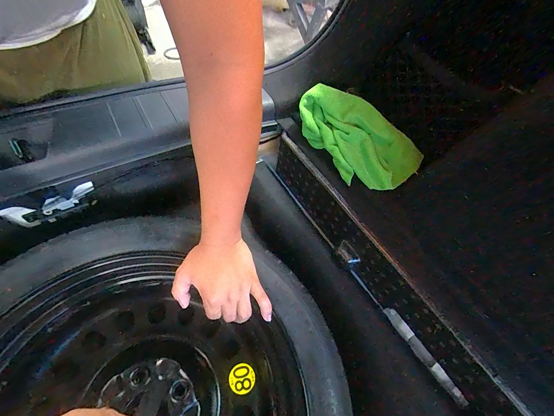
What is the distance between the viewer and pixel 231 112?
0.261 metres

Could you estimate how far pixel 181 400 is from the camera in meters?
0.413

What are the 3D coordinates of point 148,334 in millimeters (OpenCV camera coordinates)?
(-238, 234, 474)

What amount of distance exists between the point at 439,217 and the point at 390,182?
0.093 m

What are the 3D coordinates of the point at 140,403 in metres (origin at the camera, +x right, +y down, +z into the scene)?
(-0.214, 0.306, 0.401)

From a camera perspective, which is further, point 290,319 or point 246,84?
point 290,319

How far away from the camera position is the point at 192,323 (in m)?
0.486

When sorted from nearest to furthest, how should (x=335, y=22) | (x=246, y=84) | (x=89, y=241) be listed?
(x=246, y=84), (x=89, y=241), (x=335, y=22)

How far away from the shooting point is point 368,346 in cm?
43.5

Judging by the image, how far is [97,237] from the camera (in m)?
0.412

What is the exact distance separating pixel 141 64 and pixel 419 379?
77.9 cm

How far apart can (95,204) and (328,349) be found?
484mm

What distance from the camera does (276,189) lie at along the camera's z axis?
1.838 ft

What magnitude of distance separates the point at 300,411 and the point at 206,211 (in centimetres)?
31.5

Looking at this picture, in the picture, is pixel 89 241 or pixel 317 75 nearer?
pixel 89 241

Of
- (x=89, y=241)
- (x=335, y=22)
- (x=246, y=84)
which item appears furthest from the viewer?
(x=335, y=22)

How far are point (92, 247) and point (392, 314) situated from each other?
1.647ft

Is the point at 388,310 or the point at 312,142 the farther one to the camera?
the point at 312,142

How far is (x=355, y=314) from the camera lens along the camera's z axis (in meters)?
0.454

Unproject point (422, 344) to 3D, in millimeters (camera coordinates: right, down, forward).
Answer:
(224, 210, 396)

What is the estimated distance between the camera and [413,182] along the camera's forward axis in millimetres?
422

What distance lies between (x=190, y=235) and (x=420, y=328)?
39.3cm

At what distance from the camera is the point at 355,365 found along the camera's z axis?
0.435 metres
